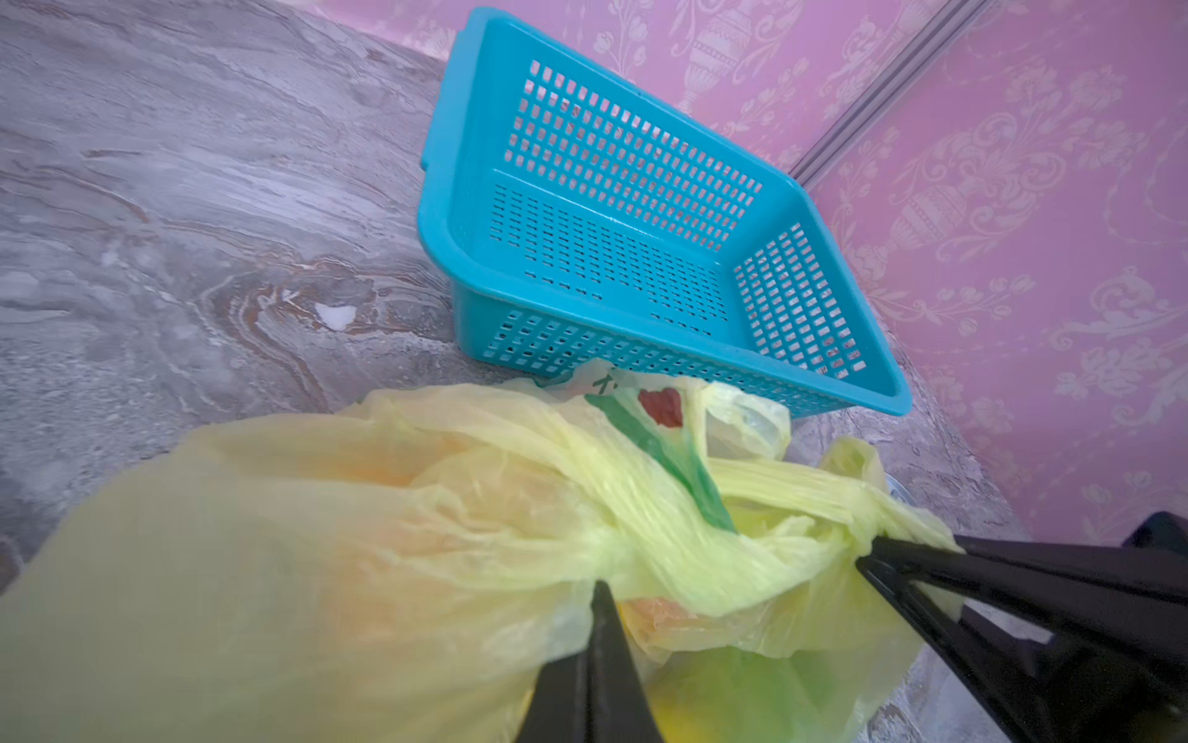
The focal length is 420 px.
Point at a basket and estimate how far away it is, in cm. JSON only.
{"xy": [620, 241], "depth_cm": 42.0}
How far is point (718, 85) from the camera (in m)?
0.599
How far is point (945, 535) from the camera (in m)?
0.138
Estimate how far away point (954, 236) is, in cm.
62.3
